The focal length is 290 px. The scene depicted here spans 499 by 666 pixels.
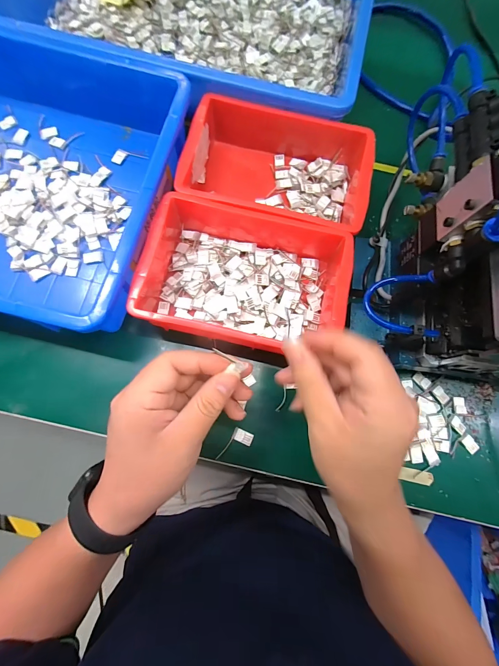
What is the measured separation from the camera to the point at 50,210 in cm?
32.6

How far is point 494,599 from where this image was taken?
0.670 meters

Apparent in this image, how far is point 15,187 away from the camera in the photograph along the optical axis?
0.330 meters

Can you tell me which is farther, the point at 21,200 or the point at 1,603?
the point at 21,200

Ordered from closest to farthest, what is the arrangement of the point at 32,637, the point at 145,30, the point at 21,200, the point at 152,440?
the point at 152,440, the point at 32,637, the point at 21,200, the point at 145,30

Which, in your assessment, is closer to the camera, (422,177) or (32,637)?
(32,637)

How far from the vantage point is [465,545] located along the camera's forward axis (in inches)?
21.19

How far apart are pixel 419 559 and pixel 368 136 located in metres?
0.394

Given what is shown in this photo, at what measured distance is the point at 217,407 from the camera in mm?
207

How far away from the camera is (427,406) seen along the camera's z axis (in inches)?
12.21

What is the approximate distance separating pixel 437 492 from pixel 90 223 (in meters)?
0.462

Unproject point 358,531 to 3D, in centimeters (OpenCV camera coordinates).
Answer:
(7.8, 14.2, 21.1)

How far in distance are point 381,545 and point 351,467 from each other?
0.263 feet

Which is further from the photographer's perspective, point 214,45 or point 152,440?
point 214,45

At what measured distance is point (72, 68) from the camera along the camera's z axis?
1.146 ft

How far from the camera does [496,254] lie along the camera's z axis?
0.696 feet

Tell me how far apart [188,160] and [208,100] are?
0.076m

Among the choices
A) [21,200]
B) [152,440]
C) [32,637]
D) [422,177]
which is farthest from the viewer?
[21,200]

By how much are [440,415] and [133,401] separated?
0.304 m

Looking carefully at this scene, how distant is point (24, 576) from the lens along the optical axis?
235 mm

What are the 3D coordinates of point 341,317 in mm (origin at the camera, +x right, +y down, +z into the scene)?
(85, -14, 273)

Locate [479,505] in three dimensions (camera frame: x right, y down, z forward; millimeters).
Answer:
(229, 172, 293)

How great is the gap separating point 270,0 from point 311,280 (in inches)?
15.04
